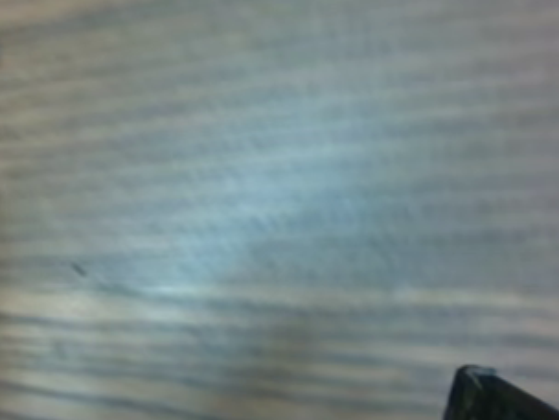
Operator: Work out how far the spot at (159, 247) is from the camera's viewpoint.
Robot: It's roughly 19.5 centimetres from the lens.
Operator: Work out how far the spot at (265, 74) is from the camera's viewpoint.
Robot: It's roughly 20.4 centimetres from the lens.
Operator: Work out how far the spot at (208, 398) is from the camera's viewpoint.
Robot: It's roughly 19.0 centimetres from the lens.
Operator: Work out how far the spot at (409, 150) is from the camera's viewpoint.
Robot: It's roughly 20.2 centimetres from the lens.
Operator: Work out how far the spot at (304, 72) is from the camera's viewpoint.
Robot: It's roughly 20.4 centimetres from the lens.
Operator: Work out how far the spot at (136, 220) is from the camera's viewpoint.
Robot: It's roughly 19.6 centimetres from the lens.
